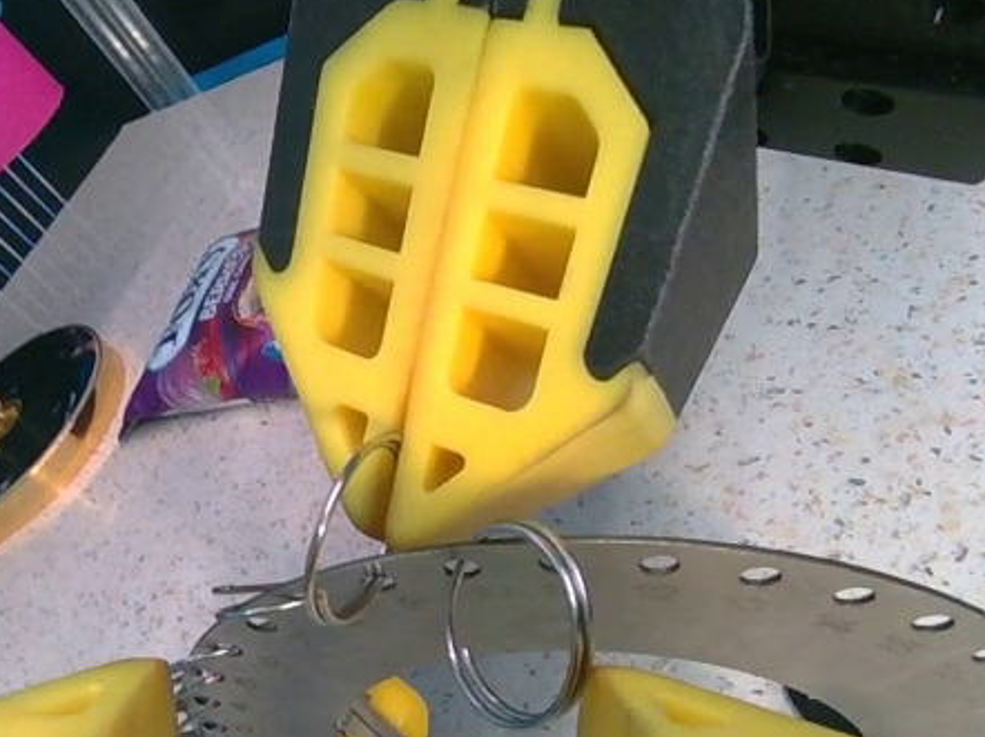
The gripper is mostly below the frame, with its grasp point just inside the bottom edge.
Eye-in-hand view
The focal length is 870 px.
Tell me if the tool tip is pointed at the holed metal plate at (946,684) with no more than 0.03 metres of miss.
no
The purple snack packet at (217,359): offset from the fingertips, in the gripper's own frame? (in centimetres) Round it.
7 centimetres left / 10 centimetres down / 30 centimetres forward
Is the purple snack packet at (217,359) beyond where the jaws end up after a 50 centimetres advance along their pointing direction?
no
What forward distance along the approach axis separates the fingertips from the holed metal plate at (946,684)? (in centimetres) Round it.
1 centimetre
